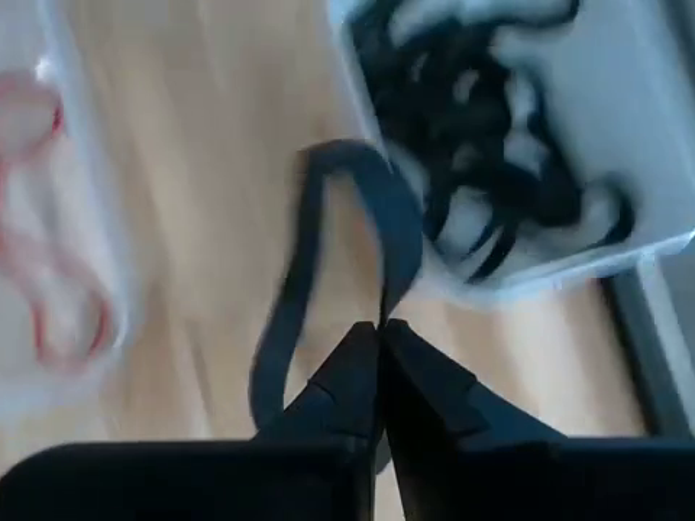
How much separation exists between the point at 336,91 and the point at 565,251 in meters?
0.145

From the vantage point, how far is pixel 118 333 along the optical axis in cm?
22.1

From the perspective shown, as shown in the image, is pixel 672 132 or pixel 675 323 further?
pixel 675 323

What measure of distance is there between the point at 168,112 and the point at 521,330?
226 millimetres

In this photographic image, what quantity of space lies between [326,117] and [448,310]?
0.126 meters

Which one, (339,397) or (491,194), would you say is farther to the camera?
(491,194)

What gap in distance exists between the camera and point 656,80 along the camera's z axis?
217 mm

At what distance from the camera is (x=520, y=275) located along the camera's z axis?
22.1cm

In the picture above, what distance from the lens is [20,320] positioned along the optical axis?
0.212m

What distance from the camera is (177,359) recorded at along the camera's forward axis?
0.225 meters

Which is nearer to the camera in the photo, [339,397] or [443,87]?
[339,397]

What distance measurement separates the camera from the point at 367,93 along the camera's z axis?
0.743ft

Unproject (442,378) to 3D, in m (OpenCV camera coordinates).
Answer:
(0.015, 0.019, 0.074)

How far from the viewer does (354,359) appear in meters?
0.080

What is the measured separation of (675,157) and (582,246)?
0.056m

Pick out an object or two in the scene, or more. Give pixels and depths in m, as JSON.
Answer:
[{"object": "opaque white plastic basket", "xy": [678, 161], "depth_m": 0.217}]

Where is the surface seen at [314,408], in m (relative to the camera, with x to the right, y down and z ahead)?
(-0.004, 0.020, 0.063)

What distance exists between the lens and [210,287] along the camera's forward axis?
23.4cm
